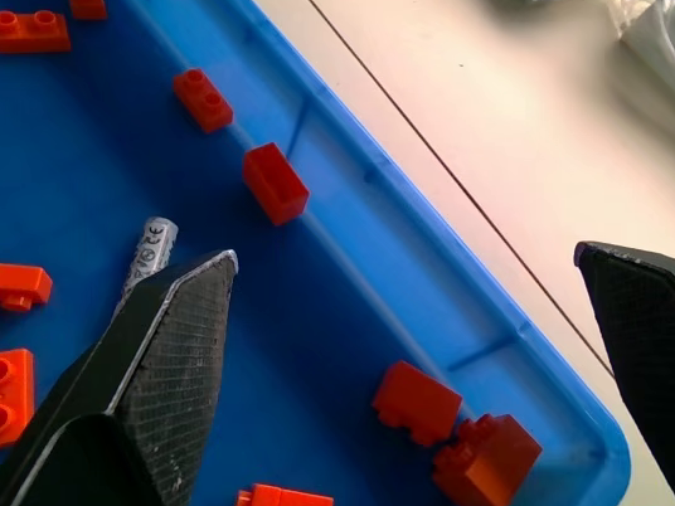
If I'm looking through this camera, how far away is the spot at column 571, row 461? The camera sees the spot at column 571, row 461 at a depth of 17.9 cm.
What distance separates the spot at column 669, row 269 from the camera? Measured from the camera, the spot at column 669, row 269 is 7.2 cm away.
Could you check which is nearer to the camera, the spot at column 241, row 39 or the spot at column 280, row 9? Of the two, the spot at column 241, row 39 and the spot at column 280, row 9, the one nearest the camera is the spot at column 241, row 39.
